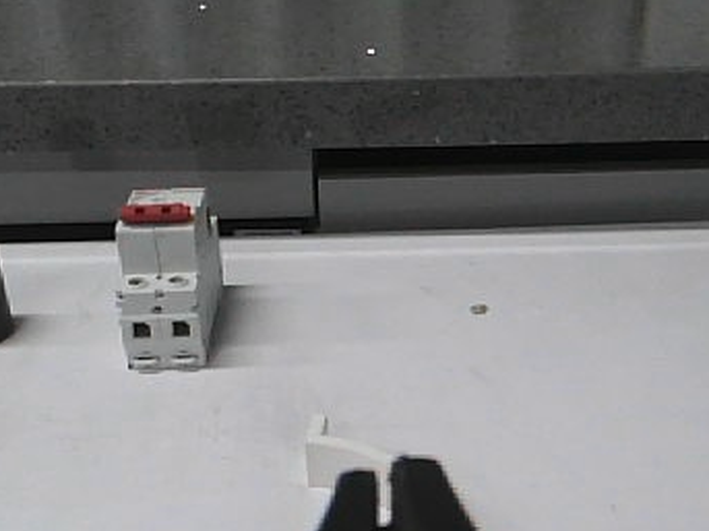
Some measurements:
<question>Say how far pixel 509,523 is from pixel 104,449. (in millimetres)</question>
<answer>~168 mm</answer>
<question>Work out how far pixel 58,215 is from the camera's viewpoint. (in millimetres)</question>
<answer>Looks like 583 mm.</answer>
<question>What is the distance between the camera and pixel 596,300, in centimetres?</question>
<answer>51.3 cm or so.</answer>
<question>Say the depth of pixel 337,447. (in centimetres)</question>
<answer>Close to 38.5 cm.</answer>
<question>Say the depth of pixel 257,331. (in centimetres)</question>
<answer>Pixel 257,331 sits about 49.7 cm away.</answer>
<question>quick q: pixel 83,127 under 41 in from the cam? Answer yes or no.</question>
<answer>Yes.</answer>
